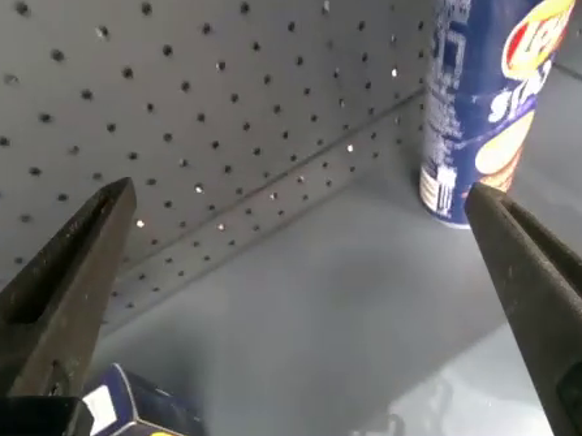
Of the spot at pixel (475, 271) and the spot at pixel (552, 314), the more distant from the viewpoint is the spot at pixel (475, 271).
The z-distance from the camera to the spot at pixel (250, 367) is 30.1 cm.
From where the picture was taken, the spot at pixel (539, 270) is about 9.8 cm away.
From where the picture was taken, the spot at pixel (516, 371) is about 27.3 cm away.
A straight line from the spot at pixel (539, 270) to the spot at pixel (331, 286) would be 23.1 cm long.
The spot at pixel (552, 342) is at a depth of 9.4 cm.
